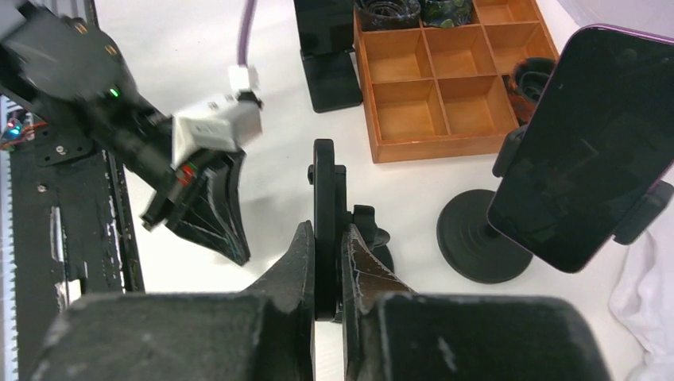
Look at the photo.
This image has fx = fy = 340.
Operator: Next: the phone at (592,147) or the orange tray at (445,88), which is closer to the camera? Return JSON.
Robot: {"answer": "phone"}
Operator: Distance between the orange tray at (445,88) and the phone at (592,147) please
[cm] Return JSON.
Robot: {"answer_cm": 28.2}
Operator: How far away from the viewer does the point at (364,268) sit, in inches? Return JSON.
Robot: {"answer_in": 3.6}
